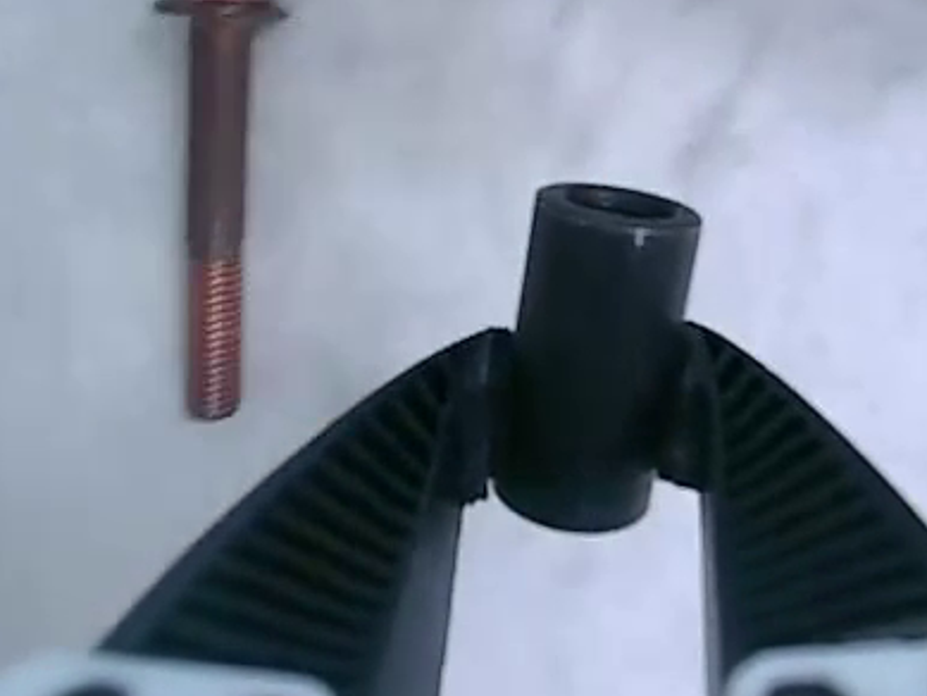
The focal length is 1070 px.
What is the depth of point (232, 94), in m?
0.17
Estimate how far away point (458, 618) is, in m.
0.18
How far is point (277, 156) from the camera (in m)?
0.18
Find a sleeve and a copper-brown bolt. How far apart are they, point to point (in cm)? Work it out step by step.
Sleeve: pixel (611, 270), depth ≈ 11.5 cm
Copper-brown bolt: pixel (215, 194), depth ≈ 17.2 cm
Offset in the image plane ≈ 6.4 cm
Depth offset = 17.2 - 11.5 = 5.7 cm
Distance = √(offset in the image plane² + depth offset²) = √(6.4² + 5.7²) = 8.6 cm
